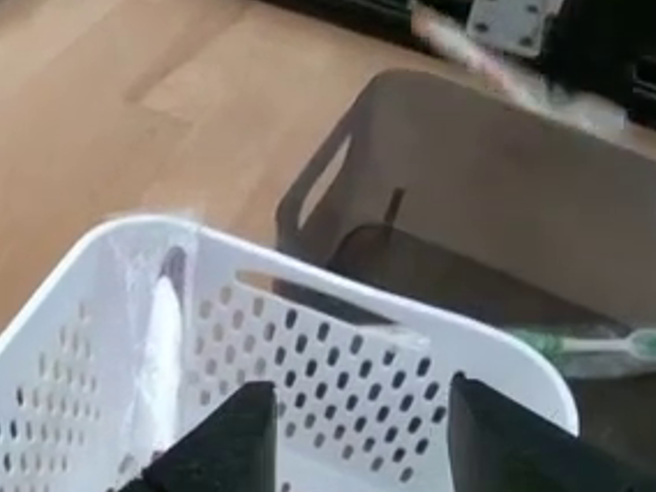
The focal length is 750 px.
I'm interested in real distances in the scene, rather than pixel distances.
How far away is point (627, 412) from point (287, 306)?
17.3 centimetres

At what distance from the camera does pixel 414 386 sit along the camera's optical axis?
236 millimetres

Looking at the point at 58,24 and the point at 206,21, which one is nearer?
the point at 58,24

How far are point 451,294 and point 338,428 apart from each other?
11.4 cm

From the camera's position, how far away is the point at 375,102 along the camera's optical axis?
321mm

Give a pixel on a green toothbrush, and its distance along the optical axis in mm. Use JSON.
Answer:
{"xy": [594, 343], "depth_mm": 328}

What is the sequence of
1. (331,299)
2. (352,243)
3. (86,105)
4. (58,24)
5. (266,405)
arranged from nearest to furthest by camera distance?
(266,405), (331,299), (352,243), (86,105), (58,24)

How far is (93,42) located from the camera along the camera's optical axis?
1.442ft

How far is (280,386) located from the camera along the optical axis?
25.2 centimetres

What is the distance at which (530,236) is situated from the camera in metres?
0.353

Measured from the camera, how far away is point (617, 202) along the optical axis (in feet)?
1.076

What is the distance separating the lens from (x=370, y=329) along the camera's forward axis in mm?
228

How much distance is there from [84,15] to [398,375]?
33.7 centimetres

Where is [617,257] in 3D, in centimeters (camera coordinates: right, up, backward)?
(12.9, -0.6, -34.2)

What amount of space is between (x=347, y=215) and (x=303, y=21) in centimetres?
20.4

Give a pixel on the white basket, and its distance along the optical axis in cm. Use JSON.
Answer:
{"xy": [306, 433], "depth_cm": 26.2}

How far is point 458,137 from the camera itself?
33.6 centimetres

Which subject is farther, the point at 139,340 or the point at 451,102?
the point at 451,102

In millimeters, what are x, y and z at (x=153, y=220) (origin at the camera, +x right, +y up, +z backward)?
(-52, 7, -219)
